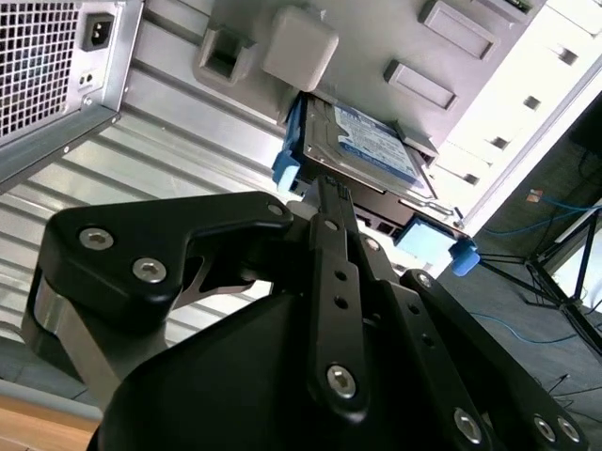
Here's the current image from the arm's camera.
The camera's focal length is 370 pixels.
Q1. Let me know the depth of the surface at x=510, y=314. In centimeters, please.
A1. Around 151.9 centimeters.

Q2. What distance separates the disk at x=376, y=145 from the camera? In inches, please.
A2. Around 9.7 inches.

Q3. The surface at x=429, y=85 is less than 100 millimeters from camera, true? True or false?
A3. False.

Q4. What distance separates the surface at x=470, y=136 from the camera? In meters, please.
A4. Around 0.327 meters.

